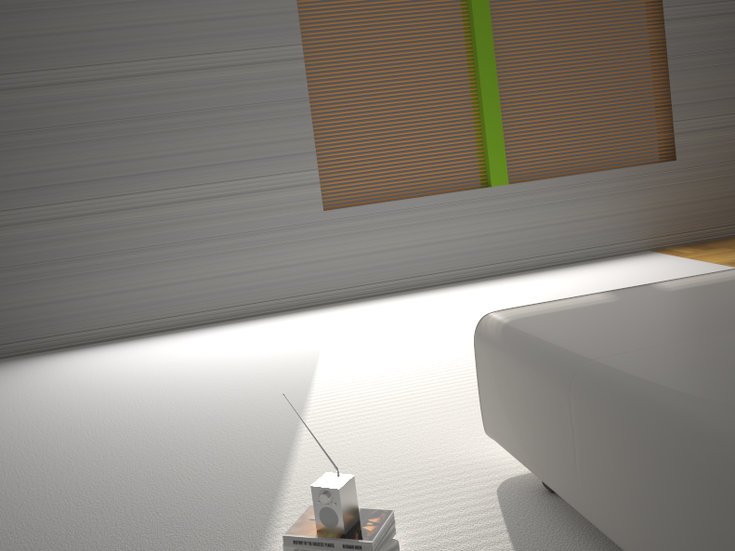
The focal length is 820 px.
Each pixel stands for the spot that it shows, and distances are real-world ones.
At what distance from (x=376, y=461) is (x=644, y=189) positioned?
4.15 m

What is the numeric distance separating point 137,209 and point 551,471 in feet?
12.6

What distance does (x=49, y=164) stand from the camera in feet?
17.3

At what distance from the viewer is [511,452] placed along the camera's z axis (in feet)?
8.61

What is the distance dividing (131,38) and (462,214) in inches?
103

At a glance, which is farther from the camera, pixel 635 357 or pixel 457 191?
pixel 457 191

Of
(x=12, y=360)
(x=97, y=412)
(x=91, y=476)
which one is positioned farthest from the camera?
(x=12, y=360)

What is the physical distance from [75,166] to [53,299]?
89 centimetres

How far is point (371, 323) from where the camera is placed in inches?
201

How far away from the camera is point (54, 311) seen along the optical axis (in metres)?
5.41

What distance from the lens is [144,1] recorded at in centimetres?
527

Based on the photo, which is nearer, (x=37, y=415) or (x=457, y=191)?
(x=37, y=415)

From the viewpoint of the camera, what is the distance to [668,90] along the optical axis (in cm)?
652

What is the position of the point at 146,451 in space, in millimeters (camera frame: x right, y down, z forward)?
(-899, 711, 3375)

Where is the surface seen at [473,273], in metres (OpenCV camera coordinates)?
(0.78, -0.02, 6.09)

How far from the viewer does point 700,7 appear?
6.24 metres

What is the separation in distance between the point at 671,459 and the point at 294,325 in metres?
3.75

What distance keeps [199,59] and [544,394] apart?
393 centimetres

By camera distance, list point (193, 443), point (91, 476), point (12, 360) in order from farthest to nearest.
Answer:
1. point (12, 360)
2. point (193, 443)
3. point (91, 476)

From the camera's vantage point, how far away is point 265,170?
5.62 m

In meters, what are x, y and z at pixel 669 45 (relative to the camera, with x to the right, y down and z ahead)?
(2.31, -1.75, 6.23)

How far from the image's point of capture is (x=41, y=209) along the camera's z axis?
17.4 ft

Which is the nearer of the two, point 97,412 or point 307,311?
point 97,412
